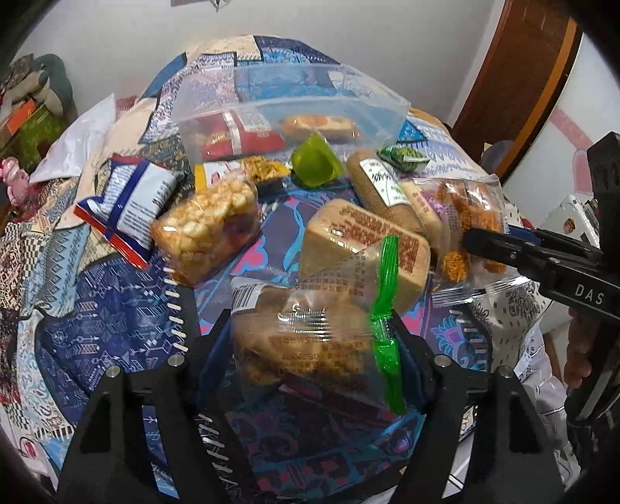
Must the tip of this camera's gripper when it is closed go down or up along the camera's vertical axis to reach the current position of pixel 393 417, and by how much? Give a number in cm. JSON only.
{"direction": "down", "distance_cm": 6.7}

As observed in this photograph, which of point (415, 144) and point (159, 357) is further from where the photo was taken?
point (415, 144)

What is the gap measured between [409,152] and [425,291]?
163 millimetres

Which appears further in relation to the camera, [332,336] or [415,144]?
[415,144]

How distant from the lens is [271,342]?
0.085 m

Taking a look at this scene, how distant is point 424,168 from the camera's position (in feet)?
0.845

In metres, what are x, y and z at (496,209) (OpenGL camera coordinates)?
(0.128, 0.028, -0.125)

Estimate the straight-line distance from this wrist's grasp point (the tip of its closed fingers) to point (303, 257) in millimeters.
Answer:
33

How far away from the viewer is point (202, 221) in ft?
0.442

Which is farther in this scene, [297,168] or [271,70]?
[271,70]

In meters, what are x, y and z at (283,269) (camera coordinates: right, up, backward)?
(-0.020, -0.014, -0.170)

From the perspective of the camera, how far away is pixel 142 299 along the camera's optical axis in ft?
0.487

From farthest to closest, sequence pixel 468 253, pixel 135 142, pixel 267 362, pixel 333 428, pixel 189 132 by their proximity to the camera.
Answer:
pixel 135 142 > pixel 189 132 > pixel 468 253 > pixel 333 428 > pixel 267 362

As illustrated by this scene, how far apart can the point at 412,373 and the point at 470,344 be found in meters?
0.112

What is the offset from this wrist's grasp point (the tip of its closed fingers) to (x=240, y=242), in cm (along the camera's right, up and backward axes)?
(-5.1, 4.0, -3.6)

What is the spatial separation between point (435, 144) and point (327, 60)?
45.9 centimetres

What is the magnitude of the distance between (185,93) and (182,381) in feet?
0.943

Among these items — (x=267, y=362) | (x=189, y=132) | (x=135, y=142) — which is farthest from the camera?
(x=135, y=142)

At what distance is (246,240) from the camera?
0.171 m

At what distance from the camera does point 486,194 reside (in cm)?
13.0

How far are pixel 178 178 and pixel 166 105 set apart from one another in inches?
12.06

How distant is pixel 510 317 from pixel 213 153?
1.091ft

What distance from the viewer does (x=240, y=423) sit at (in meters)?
0.110

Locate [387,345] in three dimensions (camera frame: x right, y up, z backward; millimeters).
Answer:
(30, -37, -85)

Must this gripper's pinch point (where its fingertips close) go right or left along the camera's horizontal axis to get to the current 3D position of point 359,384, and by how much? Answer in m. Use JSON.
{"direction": "right", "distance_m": 0.020}

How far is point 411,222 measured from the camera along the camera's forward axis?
168 mm

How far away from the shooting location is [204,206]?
0.140 metres
